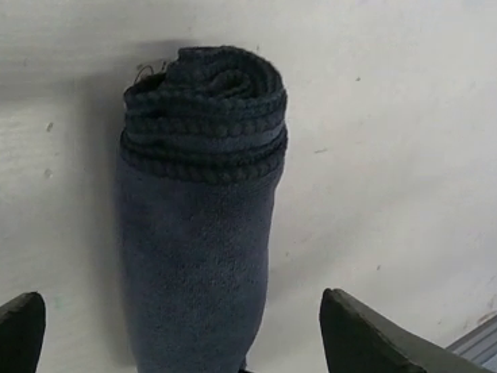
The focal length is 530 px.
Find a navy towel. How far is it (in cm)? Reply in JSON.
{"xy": [205, 137], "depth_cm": 16.7}
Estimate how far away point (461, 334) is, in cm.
58.5
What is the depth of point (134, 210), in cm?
19.0
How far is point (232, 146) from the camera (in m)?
0.17
